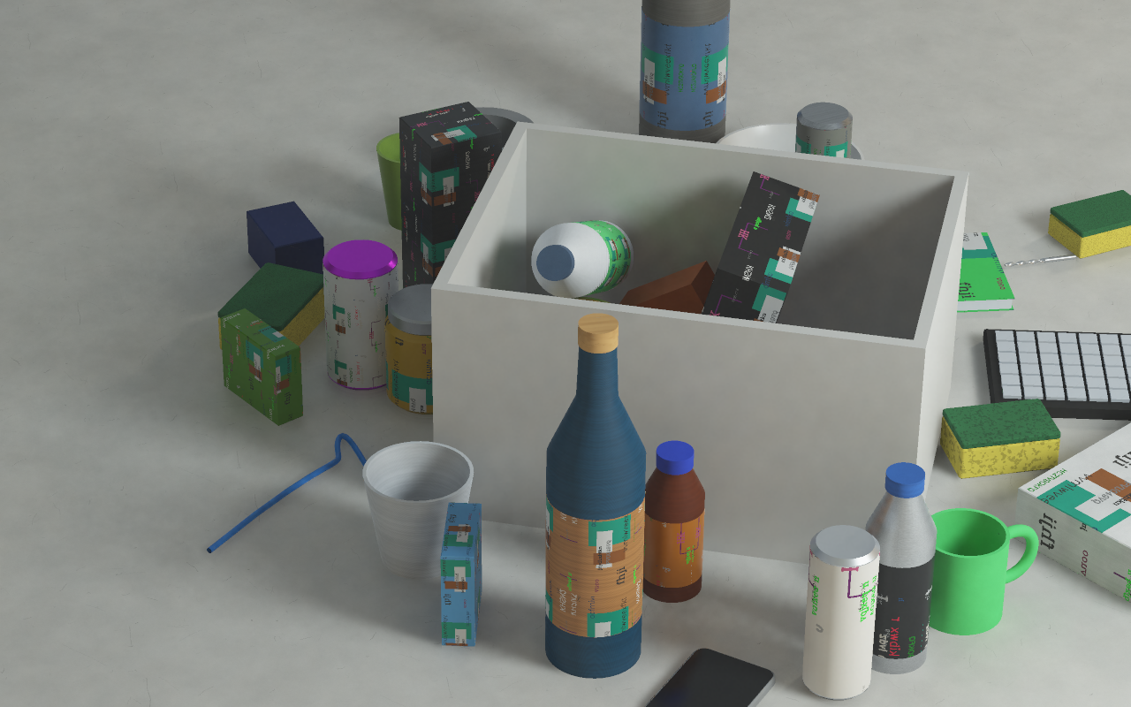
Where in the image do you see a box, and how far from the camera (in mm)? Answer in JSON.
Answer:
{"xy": [762, 251], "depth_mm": 2627}

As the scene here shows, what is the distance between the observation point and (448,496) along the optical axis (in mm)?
2527

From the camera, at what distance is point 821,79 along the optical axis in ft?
11.008

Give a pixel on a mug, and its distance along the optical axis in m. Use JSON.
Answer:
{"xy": [974, 569], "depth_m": 2.482}

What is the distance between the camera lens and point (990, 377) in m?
2.822

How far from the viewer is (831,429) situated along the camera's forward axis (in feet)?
8.281

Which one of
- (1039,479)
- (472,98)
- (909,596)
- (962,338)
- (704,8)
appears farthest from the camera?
(472,98)

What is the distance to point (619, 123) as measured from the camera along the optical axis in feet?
10.711

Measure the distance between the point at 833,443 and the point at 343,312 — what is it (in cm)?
49.1

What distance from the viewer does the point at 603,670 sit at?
246.0cm

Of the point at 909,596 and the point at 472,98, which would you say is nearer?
the point at 909,596

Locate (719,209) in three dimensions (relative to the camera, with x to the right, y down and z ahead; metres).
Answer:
(0.136, -0.127, 2.778)

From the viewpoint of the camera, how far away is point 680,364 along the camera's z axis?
2524 millimetres

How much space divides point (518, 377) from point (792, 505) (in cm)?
24.6

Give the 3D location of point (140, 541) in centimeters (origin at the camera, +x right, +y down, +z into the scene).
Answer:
(-35.3, 15.6, 261.7)

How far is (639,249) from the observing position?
2.817 metres

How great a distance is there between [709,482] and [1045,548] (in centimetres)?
28.6

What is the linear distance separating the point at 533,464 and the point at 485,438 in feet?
0.147

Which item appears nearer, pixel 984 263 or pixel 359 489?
pixel 359 489
